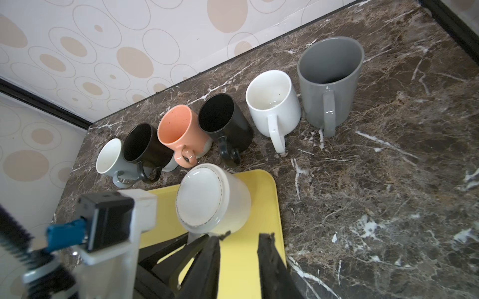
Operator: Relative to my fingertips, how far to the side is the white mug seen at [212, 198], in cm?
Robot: Left 3.0 cm.
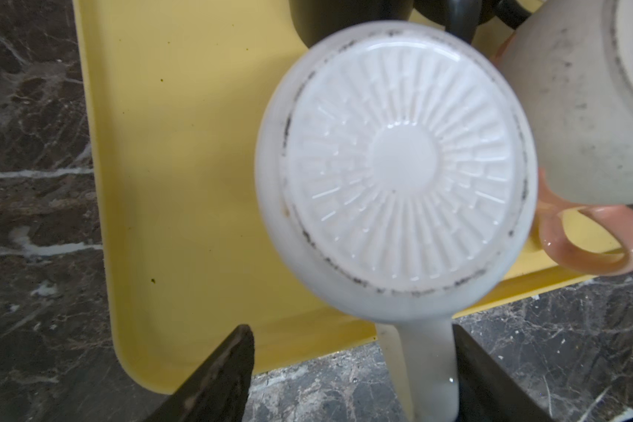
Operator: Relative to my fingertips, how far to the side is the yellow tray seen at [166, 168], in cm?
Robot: Left 10.6 cm.
